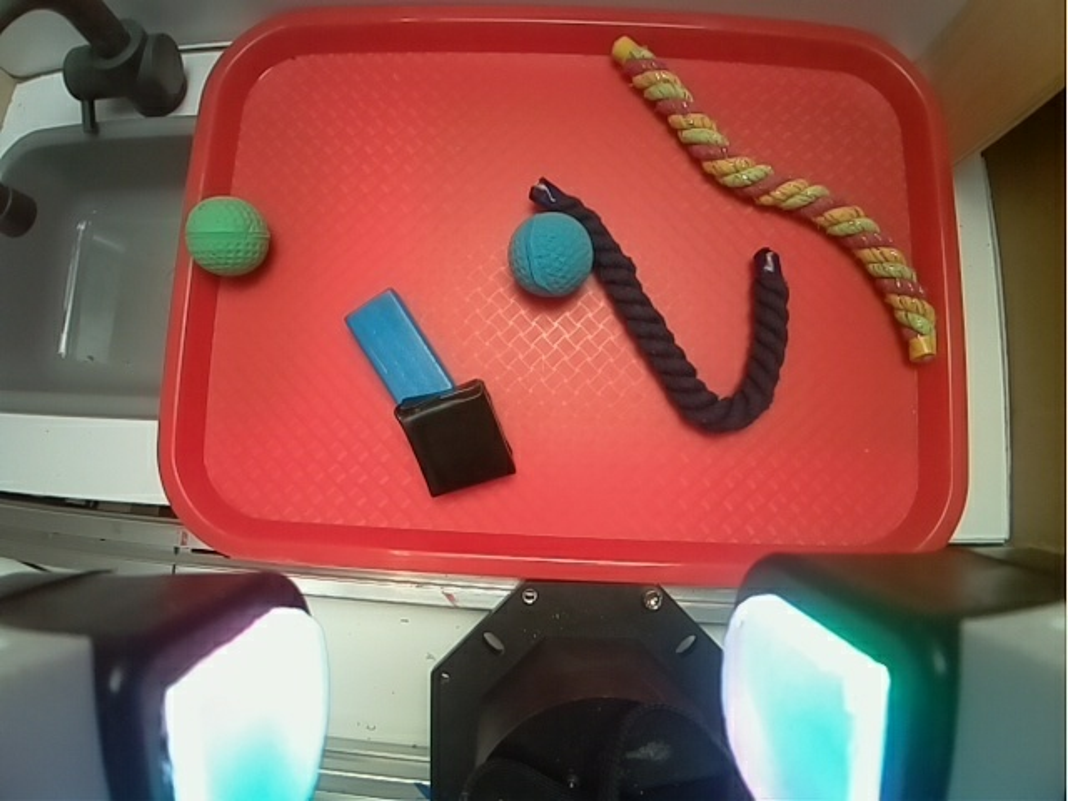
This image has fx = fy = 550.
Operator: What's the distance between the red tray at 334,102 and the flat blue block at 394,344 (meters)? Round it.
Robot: 0.16 m
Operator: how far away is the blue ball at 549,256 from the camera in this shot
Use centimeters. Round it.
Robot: 27 cm
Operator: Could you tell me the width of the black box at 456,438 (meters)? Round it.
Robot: 0.04 m
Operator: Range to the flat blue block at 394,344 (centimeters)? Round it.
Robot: 28 cm
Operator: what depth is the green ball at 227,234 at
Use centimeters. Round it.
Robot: 28 cm
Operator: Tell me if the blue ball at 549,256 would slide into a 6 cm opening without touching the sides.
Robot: yep
